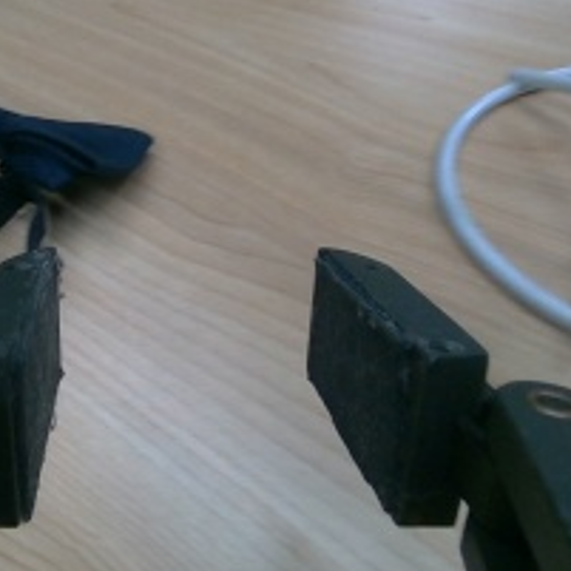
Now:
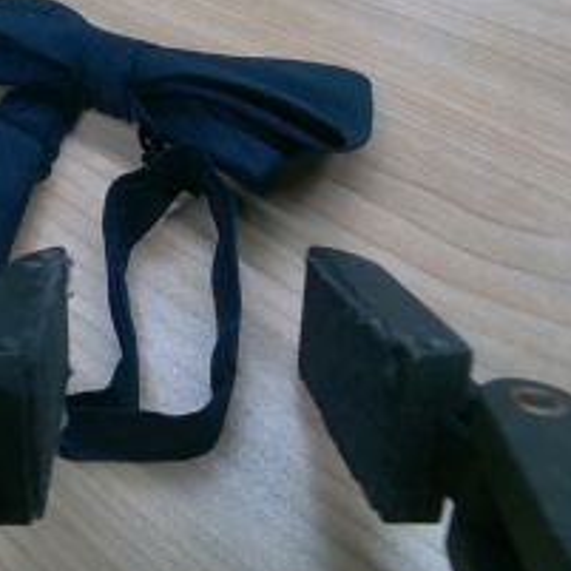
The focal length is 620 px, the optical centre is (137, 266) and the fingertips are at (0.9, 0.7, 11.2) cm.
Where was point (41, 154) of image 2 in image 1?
out of view
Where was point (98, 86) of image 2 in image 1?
out of view
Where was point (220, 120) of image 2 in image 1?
[41, 156]
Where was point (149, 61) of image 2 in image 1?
[6, 123]
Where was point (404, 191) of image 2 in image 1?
[159, 202]
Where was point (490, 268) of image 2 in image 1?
[197, 244]
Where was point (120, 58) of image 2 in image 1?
out of view
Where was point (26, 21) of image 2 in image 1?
out of view
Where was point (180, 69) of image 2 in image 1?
[21, 127]
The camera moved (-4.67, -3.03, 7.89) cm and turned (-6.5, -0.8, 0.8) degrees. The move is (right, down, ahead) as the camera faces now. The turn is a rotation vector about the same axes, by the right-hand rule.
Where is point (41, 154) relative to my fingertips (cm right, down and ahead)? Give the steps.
Match in image 1: out of view, so can't triangulate
Estimated depth ≈ 14.7 cm
Right of the camera = (x - centre x) × depth / focal length = (41 - 137) × 14.7 / 620 = -2.3 cm
Down from the camera = (y - centre y) × depth / focal length = (154 - 266) × 14.7 / 620 = -2.7 cm
Offset = (right, down, depth) - fingertips = (-2.3, -2.7, 14.7) - (0.9, 0.7, 11.2) = (-3.2, -3.4, 3.5) cm
Would closing now pinch that exact spot? no
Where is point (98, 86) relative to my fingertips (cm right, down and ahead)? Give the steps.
Match in image 1: out of view, so can't triangulate
Estimated depth ≈ 14.4 cm
Right of the camera = (x - centre x) × depth / focal length = (98 - 137) × 14.4 / 620 = -0.9 cm
Down from the camera = (y - centre y) × depth / focal length = (86 - 266) × 14.4 / 620 = -4.2 cm
Offset = (right, down, depth) - fingertips = (-0.9, -4.2, 14.4) - (0.9, 0.7, 11.2) = (-1.8, -4.9, 3.2) cm
Would closing now pinch that exact spot? no
